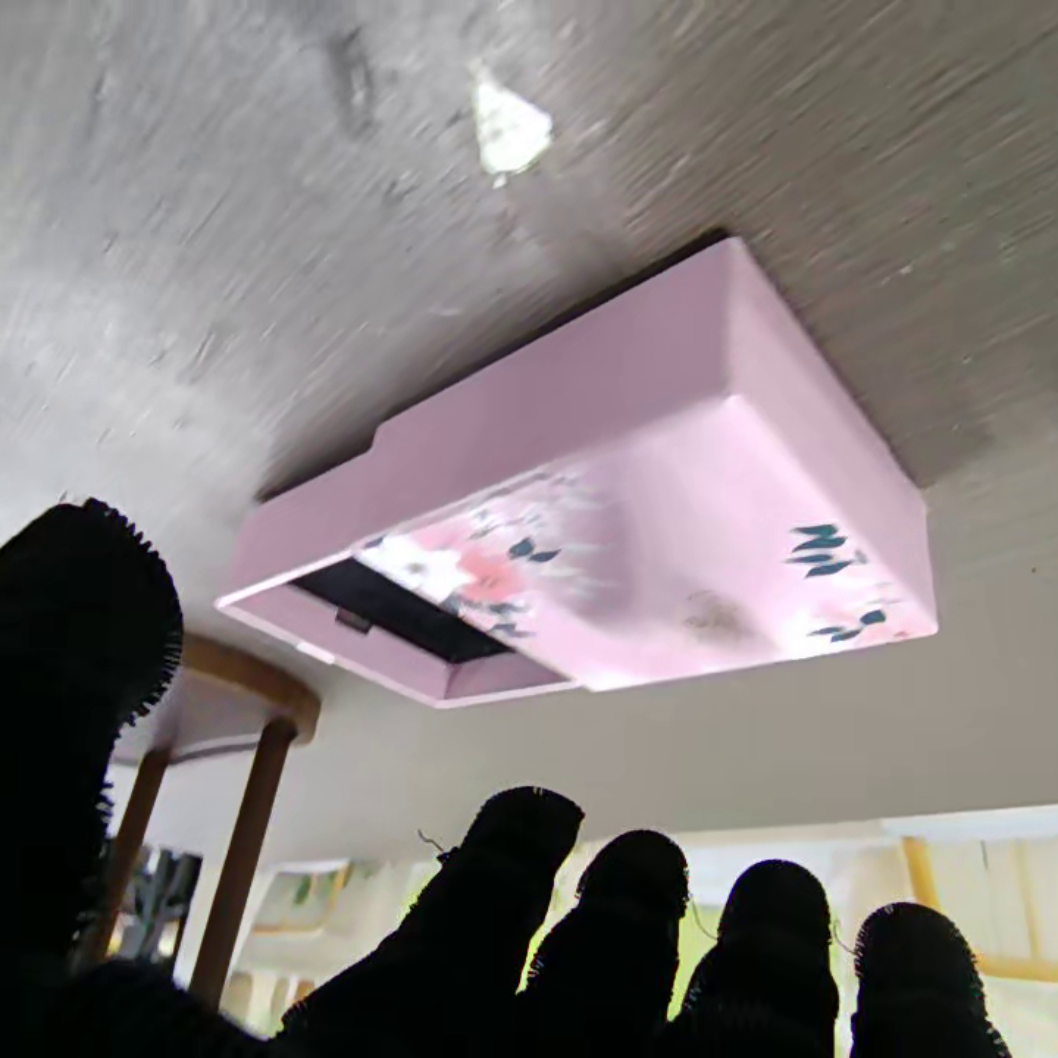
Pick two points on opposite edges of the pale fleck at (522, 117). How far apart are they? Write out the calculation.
Actual size ≈ 1.2 cm
Edges: (473, 124), (549, 114)
Size in pixels = √((549 - 473)² + (124 - 114)²) = 77 px
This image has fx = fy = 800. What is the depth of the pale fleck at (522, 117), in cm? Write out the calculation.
Depth = focal length × actual size / size in pixels = 800 × 1.2 / 77 = 12.5 cm
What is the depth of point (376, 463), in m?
0.181
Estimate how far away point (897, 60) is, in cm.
10.4
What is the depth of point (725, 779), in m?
0.438
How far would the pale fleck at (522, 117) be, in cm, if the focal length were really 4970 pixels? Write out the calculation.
Depth = focal length × actual size / size in pixels = 4970 × 1.2 / 77 = 77.5 cm
